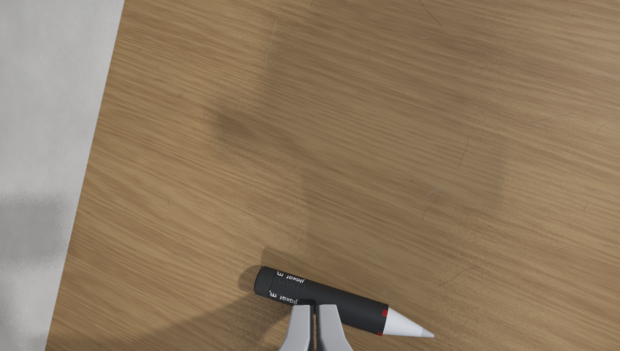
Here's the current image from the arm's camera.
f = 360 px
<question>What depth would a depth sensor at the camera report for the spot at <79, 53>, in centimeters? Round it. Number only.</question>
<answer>20</answer>
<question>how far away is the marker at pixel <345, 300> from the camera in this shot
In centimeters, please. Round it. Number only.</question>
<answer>17</answer>
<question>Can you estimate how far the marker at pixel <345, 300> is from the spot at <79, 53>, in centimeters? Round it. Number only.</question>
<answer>20</answer>
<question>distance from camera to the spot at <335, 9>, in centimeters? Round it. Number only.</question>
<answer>17</answer>
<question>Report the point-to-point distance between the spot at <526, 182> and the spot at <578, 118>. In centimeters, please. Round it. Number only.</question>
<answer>3</answer>
